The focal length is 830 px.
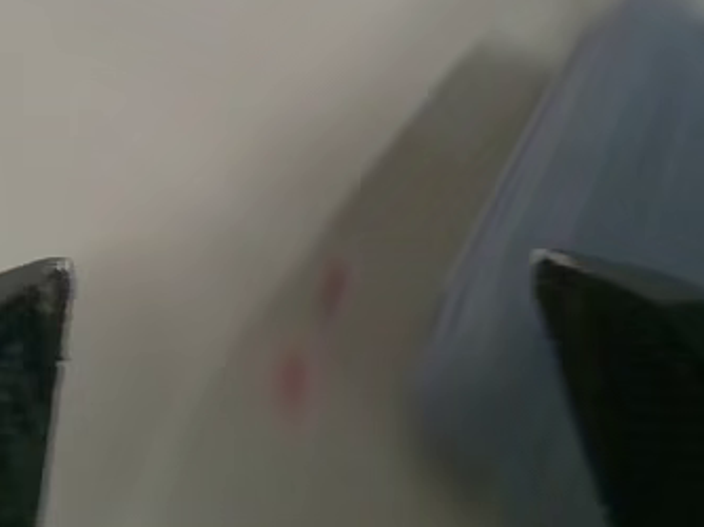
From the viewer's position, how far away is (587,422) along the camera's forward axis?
97 mm

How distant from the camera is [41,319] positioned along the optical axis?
3.45 inches

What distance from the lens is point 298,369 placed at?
0.538 ft

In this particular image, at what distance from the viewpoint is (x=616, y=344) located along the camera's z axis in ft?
0.30

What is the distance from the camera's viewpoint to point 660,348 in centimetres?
8.2

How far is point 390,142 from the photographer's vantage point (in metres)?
0.22
